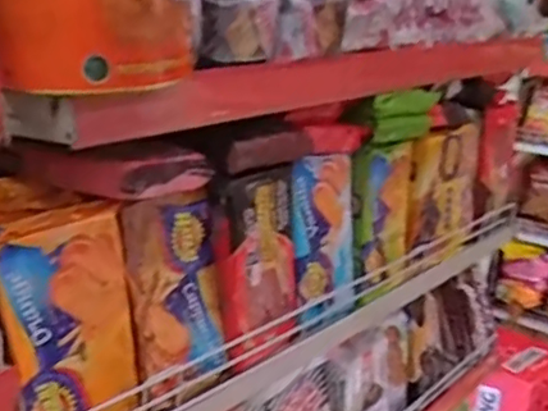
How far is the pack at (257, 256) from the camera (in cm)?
69.5
